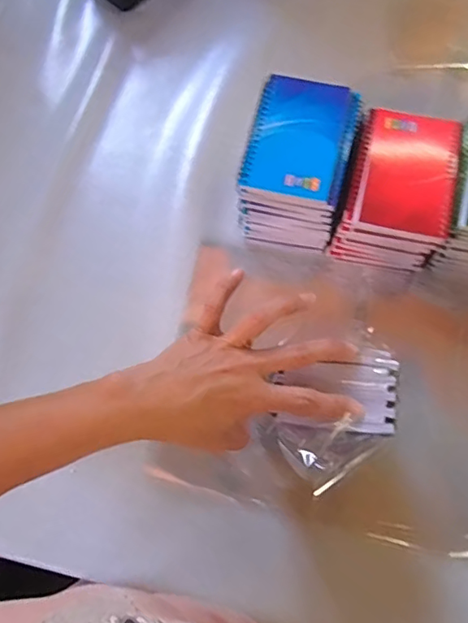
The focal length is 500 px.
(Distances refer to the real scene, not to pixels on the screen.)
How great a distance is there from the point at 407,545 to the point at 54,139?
1.845 feet

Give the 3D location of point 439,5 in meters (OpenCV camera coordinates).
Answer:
(0.263, -0.393, 0.652)

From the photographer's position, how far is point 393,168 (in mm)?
476

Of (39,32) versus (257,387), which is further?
(39,32)

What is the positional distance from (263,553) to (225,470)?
83 millimetres

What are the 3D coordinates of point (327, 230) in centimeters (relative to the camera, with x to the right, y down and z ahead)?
(9.0, -7.9, 49.0)

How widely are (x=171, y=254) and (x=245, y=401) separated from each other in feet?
0.905

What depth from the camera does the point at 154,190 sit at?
0.568 m

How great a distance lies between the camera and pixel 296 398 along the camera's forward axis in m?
0.347

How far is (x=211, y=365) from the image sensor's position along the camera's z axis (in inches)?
13.65

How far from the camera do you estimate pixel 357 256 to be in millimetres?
528

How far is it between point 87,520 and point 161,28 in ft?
1.928

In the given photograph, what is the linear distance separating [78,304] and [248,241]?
0.675 ft

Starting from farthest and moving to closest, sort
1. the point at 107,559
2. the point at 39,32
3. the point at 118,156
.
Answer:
1. the point at 39,32
2. the point at 118,156
3. the point at 107,559

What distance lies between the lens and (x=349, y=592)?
18.05 inches

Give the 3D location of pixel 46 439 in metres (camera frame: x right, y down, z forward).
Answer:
(-0.118, 0.081, 0.314)

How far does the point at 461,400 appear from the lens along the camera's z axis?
1.618 feet

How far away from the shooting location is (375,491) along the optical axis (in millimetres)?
477

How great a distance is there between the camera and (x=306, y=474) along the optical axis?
13.76 inches

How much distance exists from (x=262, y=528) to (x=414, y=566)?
0.136 meters

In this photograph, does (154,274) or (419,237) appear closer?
(419,237)

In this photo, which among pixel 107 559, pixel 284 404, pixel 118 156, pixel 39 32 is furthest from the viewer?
pixel 39 32

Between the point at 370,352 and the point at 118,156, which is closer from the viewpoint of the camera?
the point at 370,352
